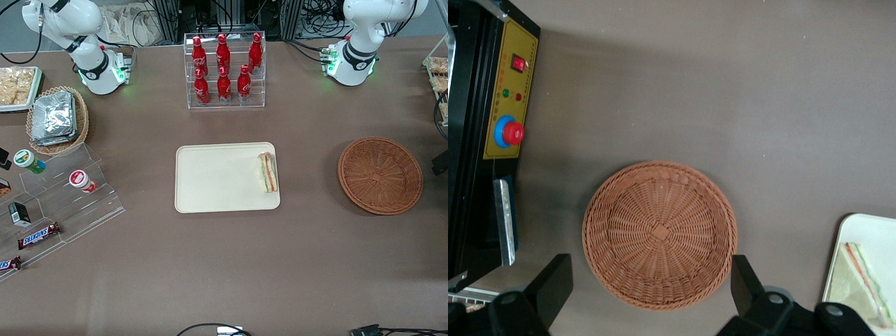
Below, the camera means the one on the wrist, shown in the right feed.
Query: from the fingertips, is the basket near [659, 210] under 20 cm away
Reply YES or NO.
Result: NO.
